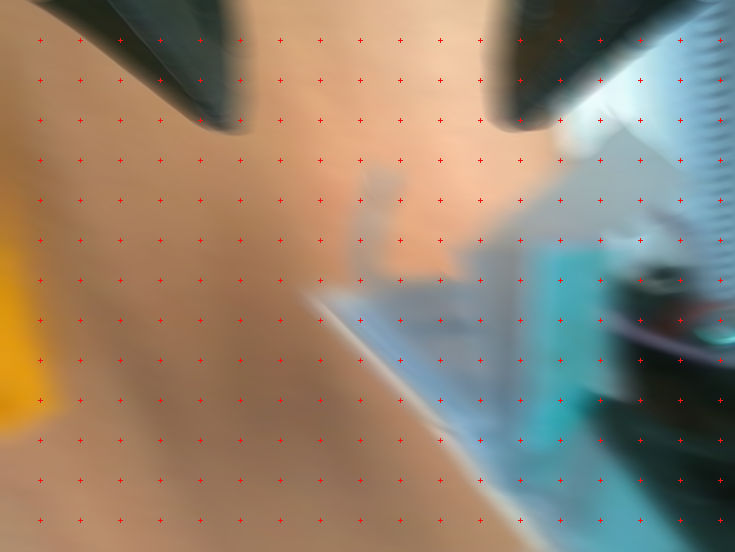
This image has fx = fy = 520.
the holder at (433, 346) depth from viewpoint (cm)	17
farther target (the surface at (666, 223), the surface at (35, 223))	surface at (666, 223)
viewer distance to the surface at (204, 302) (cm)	37
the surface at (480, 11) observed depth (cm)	35
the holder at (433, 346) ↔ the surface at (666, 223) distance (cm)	34
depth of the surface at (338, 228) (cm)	38
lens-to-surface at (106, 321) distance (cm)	37
